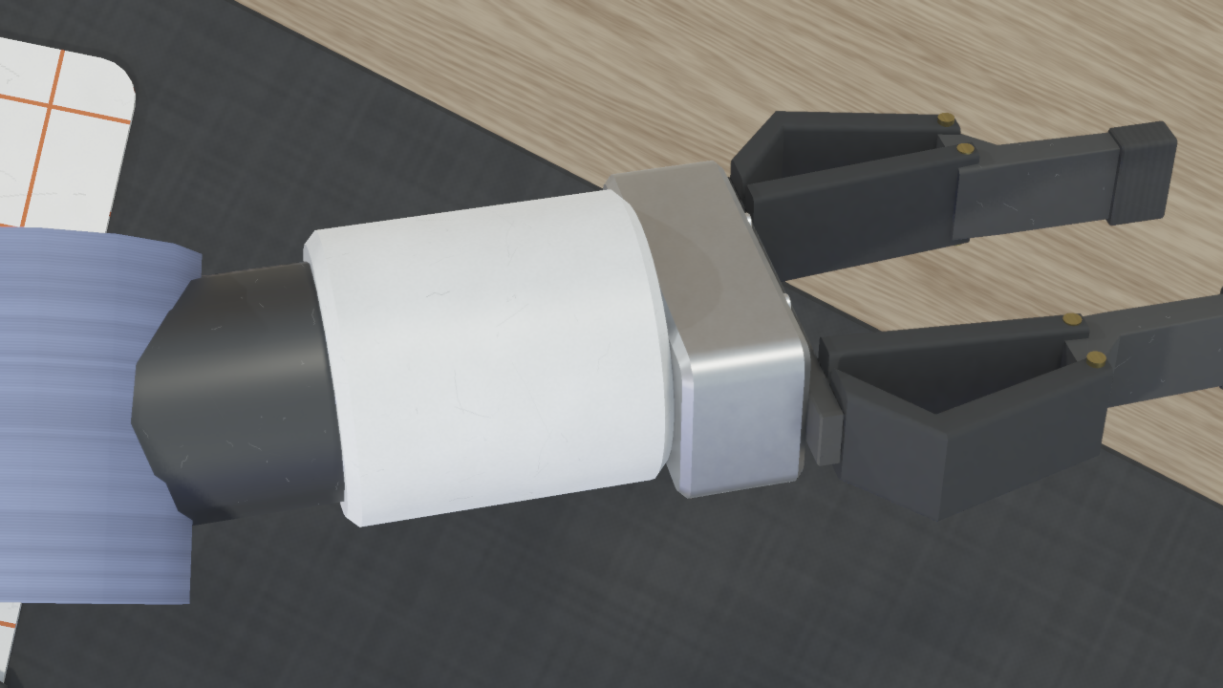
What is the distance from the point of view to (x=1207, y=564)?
2.620ft

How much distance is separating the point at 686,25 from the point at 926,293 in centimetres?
25.0

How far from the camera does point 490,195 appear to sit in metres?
0.80

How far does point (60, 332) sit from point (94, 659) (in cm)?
28.3

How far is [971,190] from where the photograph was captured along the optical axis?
2.054ft

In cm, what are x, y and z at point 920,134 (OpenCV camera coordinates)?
(8.3, -5.6, 63.4)

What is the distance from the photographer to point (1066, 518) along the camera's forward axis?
0.80m

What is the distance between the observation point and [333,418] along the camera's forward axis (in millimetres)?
545

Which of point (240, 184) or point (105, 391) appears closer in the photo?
point (105, 391)

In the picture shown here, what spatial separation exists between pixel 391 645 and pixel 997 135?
3.114 feet

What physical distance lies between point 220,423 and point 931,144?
213 millimetres

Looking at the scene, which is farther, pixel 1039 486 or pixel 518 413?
pixel 1039 486

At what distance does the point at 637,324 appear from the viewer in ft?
1.80

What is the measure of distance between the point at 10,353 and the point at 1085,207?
28.9 cm

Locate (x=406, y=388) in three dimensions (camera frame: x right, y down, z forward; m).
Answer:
(-0.047, 0.010, 0.540)

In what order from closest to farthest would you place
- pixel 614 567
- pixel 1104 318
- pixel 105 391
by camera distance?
pixel 105 391 → pixel 1104 318 → pixel 614 567

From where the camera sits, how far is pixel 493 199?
804mm

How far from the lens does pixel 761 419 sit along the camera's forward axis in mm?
556

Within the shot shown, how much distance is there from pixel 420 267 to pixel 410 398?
32 mm

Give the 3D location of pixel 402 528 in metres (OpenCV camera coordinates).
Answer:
(-0.070, 0.062, 0.792)

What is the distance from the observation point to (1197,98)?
1.65 meters

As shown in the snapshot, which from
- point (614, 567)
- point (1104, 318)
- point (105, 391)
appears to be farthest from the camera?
point (614, 567)
